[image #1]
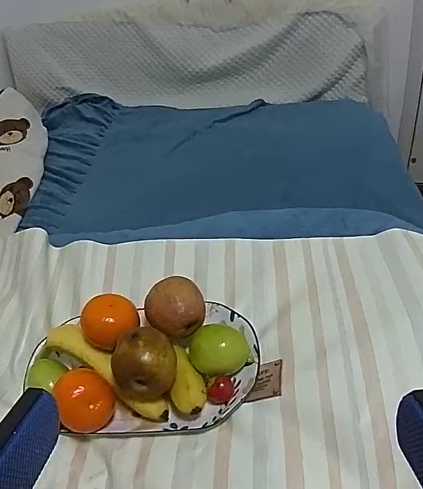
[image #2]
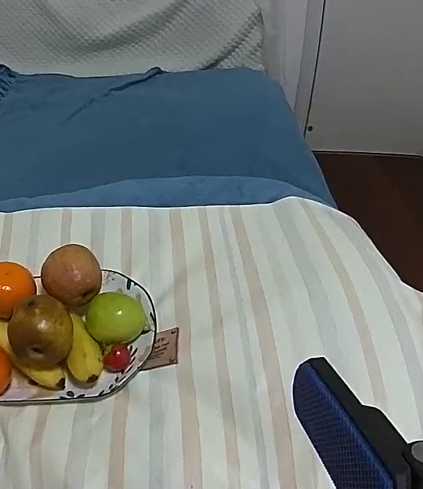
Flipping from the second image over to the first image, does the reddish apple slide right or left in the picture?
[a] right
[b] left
a
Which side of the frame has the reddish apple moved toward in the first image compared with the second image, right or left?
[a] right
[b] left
a
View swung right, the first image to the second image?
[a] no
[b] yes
b
